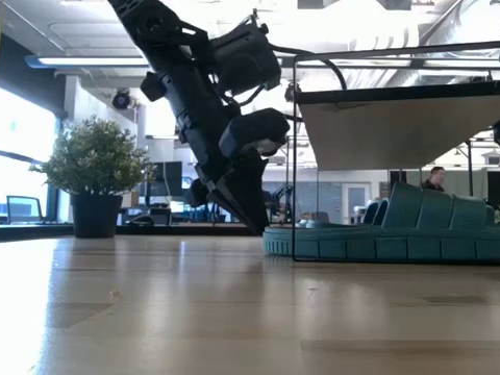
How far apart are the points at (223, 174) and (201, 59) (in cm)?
13.3
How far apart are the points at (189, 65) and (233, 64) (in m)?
0.049
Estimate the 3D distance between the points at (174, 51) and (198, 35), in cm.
3.5
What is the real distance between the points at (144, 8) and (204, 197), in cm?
23.1
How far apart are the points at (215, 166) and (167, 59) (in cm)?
13.1
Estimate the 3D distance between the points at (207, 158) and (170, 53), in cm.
12.7
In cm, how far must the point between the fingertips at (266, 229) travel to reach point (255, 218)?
2.1
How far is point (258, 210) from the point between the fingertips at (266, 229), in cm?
2.5
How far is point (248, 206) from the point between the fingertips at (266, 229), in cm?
3.6
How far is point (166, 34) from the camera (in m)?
0.363
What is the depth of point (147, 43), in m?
0.373
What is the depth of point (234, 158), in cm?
31.4
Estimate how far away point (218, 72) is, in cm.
38.3
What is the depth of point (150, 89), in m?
0.382
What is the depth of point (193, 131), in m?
0.371
